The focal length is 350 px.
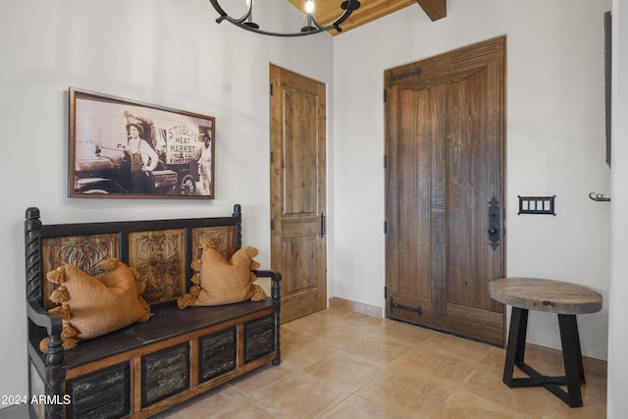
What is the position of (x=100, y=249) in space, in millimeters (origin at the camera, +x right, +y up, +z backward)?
(-1369, -258, -2225)

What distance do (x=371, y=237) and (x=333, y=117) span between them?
149 centimetres

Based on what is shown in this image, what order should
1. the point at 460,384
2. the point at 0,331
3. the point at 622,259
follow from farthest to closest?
1. the point at 460,384
2. the point at 0,331
3. the point at 622,259

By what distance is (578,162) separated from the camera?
8.36 ft

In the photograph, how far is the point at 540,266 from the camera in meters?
2.74

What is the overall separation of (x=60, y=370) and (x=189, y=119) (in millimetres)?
1849

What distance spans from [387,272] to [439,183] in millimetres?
1086

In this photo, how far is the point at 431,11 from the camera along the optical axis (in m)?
3.13

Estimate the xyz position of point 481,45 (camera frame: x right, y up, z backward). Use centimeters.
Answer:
(145, 142, -301)

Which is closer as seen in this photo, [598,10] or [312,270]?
[598,10]

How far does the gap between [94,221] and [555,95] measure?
344 cm

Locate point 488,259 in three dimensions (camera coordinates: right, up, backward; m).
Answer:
(1.51, -0.43, -3.00)

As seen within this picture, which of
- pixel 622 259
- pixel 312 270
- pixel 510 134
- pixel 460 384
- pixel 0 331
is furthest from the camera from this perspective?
pixel 312 270

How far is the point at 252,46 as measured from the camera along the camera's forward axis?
3242mm

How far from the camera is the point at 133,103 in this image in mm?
2416

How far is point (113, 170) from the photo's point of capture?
2.32 m

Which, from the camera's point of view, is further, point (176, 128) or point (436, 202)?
point (436, 202)

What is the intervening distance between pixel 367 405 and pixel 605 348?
1.78 metres

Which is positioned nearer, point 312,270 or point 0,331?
point 0,331

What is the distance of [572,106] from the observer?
257 centimetres

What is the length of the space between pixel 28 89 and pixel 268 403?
92.5 inches

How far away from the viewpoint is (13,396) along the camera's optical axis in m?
1.98

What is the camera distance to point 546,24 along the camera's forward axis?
2.68 m
